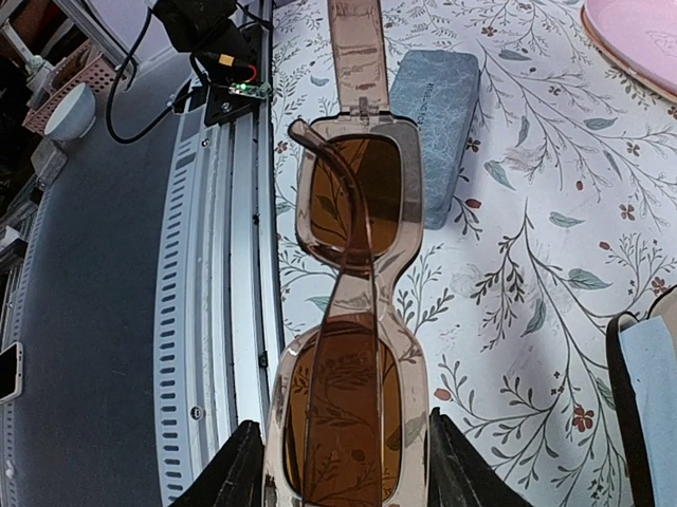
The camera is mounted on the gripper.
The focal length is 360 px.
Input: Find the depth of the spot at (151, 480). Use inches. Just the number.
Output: 9.2
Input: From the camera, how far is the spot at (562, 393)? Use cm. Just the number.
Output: 17.7
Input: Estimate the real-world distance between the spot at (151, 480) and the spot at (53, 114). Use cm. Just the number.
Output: 65.5
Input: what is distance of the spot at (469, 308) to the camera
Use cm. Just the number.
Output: 21.8
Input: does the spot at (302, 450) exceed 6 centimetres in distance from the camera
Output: Yes.
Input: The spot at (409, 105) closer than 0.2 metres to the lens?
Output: No.
